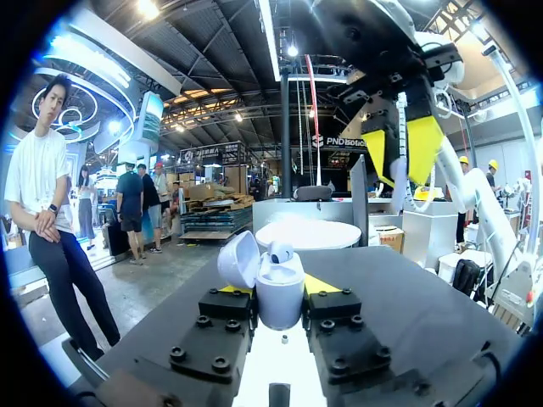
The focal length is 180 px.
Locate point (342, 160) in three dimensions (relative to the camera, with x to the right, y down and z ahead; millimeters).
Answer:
(1886, -1407, 5024)

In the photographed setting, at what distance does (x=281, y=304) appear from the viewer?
3.16 inches

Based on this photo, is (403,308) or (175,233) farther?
(175,233)

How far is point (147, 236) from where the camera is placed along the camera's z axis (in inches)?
86.41

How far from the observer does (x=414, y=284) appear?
1.025 ft

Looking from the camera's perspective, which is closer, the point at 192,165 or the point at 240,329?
the point at 240,329

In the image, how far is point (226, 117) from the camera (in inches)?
192.47

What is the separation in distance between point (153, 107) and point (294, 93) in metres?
3.394

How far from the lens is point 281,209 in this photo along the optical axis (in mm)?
1408

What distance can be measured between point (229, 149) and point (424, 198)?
4.902 meters

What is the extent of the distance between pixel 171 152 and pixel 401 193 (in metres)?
6.498

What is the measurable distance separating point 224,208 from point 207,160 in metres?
2.732

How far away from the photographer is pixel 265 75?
3.629 metres

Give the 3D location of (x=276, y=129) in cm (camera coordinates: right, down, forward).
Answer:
(-11.1, -249.5, 533.0)

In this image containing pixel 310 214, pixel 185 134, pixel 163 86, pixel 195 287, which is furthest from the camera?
pixel 185 134

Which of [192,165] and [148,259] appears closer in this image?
[148,259]

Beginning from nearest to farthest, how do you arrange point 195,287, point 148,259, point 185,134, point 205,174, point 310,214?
point 195,287, point 310,214, point 148,259, point 205,174, point 185,134

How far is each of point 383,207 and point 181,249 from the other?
10.900 feet

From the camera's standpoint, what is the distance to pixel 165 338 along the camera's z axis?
0.178m

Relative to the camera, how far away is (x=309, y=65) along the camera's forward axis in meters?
2.287

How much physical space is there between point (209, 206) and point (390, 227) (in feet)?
9.553

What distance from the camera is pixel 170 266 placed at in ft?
5.936

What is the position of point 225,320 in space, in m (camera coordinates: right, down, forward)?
(-0.024, 0.050, 0.065)
